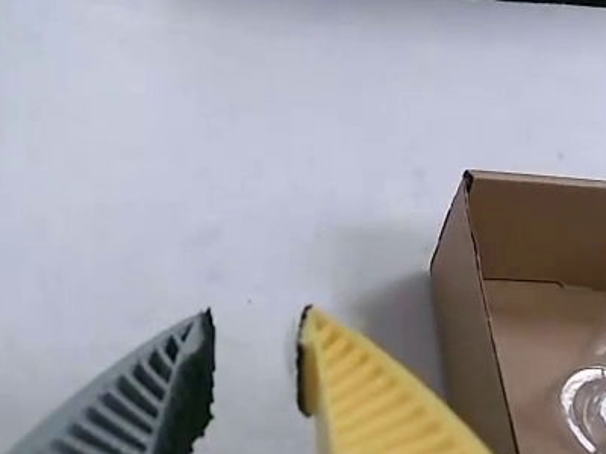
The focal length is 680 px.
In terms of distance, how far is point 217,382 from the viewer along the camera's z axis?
0.233 m

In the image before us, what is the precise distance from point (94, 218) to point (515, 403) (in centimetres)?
17.4

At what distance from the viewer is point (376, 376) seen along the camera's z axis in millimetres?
113

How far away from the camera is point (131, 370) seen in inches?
4.26

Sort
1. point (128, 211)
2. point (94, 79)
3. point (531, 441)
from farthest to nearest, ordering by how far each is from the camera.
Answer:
point (94, 79), point (128, 211), point (531, 441)

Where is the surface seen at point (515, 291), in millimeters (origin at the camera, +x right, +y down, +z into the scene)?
(83, 25, 274)

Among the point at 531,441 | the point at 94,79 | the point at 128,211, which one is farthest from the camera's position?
the point at 94,79

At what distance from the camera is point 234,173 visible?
0.305 meters

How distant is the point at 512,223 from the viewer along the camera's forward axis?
0.255m

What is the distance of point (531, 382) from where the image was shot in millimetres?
248

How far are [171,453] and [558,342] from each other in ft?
0.645

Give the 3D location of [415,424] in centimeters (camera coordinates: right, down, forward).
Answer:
(1.6, 2.8, 10.1)

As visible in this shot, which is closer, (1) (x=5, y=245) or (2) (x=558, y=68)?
(1) (x=5, y=245)

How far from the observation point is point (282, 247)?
27.8cm

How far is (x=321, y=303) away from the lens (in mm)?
261

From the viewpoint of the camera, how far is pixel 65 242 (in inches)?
10.49

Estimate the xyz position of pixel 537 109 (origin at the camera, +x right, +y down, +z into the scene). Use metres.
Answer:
(0.121, -0.061, 0.358)

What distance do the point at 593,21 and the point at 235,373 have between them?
332 mm

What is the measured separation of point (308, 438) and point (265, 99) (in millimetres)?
181

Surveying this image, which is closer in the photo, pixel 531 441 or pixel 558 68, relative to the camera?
pixel 531 441

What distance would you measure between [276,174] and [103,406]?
21.4 cm

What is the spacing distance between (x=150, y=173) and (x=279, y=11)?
0.161 m

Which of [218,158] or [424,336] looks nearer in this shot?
[424,336]
